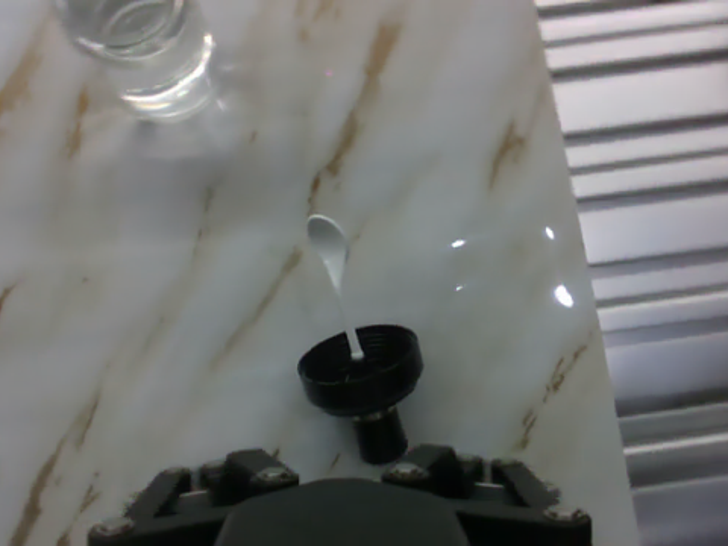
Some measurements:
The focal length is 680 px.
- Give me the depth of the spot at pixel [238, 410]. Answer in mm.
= 391
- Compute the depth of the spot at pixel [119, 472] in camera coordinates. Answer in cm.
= 38.4
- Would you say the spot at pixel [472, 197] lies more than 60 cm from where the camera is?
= no
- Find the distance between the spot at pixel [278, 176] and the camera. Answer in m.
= 0.407
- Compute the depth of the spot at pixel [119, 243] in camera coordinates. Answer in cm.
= 39.8
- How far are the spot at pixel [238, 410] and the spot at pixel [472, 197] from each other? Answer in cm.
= 18.5
